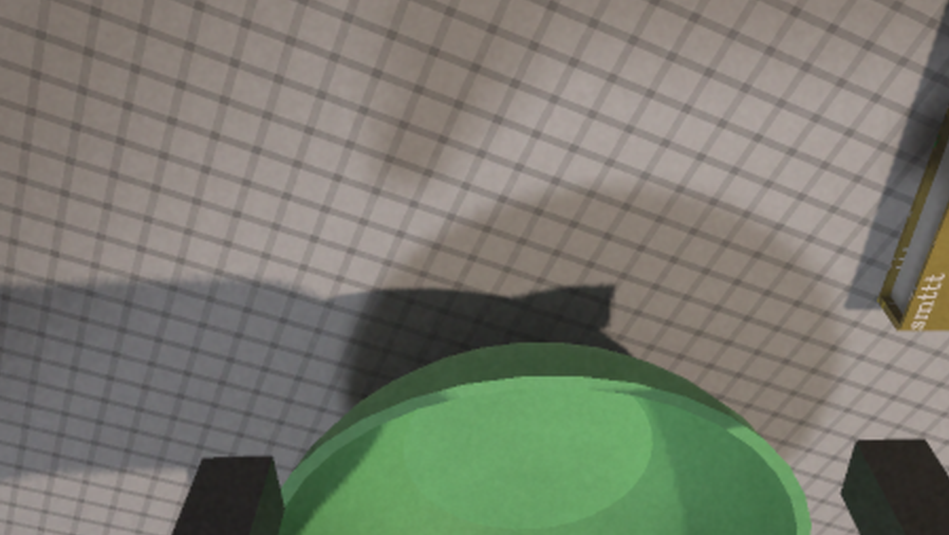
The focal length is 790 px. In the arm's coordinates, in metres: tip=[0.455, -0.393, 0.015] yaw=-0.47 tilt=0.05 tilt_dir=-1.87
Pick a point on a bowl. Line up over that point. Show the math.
Bowl: at (542, 478)
Where the gripper would land: (554, 386)
Gap right in the image ≈ 0.001 m
Gap up in the image ≈ -0.068 m
Image right, in the arm's axes = (cos(yaw), sin(yaw)) = (cos(-0.47), sin(-0.47)) = (0.892, -0.453)
Image up, in the arm's axes = (-sin(yaw), cos(yaw)) = (0.453, 0.892)
Move = gap right · image right + gap up · image up = 0.001 · (0.892, -0.453) + (-0.068) · (0.453, 0.892) = (-0.030, -0.061) m
Goal = tip + move = (0.455, -0.393) + (-0.030, -0.061) = (0.425, -0.454) m
Length of the move = √((-0.030)² + (-0.061)²) = 0.068 m
Lined up before moving (within 0.02 m)? 0.068 ≥ 0.02, so no
